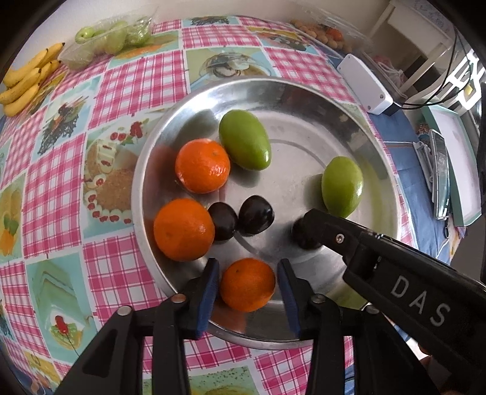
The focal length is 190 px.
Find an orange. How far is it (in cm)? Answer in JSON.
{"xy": [201, 162], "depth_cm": 11.8}
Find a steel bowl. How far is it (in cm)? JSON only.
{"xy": [309, 129], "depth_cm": 18.0}
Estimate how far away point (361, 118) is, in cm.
21.1
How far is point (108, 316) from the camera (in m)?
0.108
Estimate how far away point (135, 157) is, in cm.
14.3
